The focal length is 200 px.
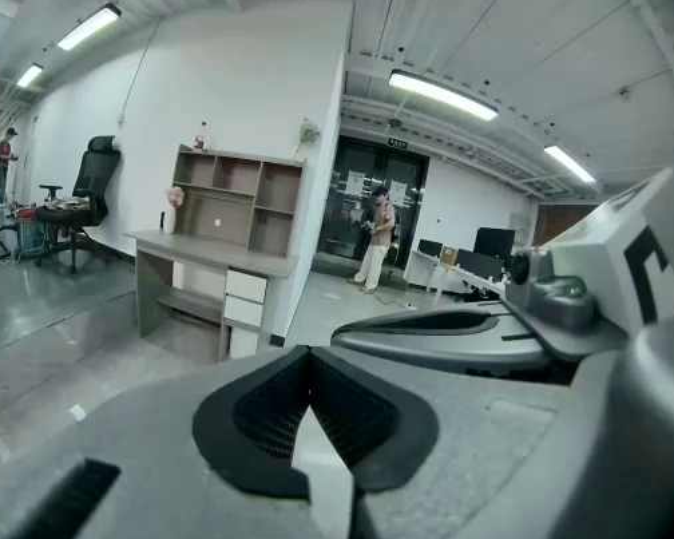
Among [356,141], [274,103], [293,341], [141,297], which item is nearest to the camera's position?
[141,297]

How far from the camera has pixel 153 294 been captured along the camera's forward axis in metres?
1.03

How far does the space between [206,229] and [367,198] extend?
3101 millimetres

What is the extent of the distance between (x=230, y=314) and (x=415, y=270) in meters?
3.64

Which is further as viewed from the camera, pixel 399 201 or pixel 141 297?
pixel 399 201

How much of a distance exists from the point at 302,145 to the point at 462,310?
1264mm

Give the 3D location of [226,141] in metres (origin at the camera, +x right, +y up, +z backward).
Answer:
(-0.732, 0.865, -1.073)

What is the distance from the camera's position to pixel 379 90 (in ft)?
6.87

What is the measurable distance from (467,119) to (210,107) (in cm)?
318.8

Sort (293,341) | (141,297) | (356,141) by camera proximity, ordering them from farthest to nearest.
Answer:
(356,141) → (293,341) → (141,297)

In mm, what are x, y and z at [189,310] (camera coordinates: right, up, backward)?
(-922, -287, -1076)

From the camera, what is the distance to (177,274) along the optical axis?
126.5 cm

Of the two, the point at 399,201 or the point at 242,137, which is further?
the point at 399,201

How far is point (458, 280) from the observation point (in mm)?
3888

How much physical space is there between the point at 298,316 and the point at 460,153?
3.96 metres

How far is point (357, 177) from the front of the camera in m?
3.60

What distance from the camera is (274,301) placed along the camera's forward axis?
48.32 inches

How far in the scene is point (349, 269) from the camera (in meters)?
3.76

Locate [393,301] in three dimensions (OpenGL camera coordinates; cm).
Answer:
(85.7, -48.8, -304.1)

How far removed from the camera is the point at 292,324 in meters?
1.81

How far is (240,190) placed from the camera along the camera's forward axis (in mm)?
1162

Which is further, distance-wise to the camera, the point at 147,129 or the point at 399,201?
the point at 399,201

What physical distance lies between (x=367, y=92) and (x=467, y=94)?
4.735 ft
